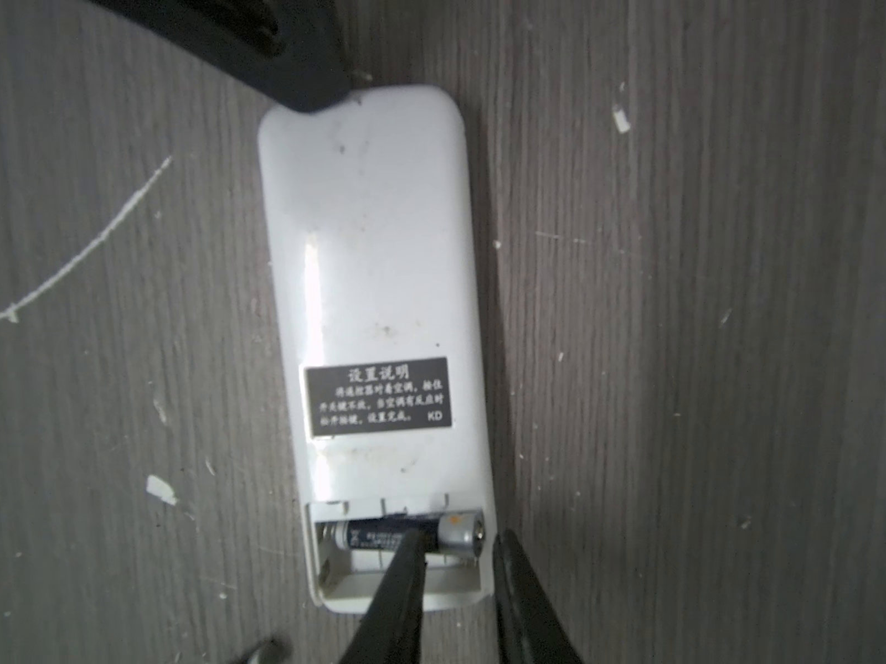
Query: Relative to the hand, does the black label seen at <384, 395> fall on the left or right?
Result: Should be left.
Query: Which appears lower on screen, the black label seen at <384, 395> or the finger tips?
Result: The finger tips are lower in the photo.
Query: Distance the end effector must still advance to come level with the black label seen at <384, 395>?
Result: Roughly 18 millimeters ahead of the tips.
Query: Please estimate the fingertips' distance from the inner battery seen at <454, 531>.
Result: 4 millimeters, roughly.
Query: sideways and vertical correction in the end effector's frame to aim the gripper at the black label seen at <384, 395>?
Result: Shift 19 millimeters to the left and 31 millimeters up.
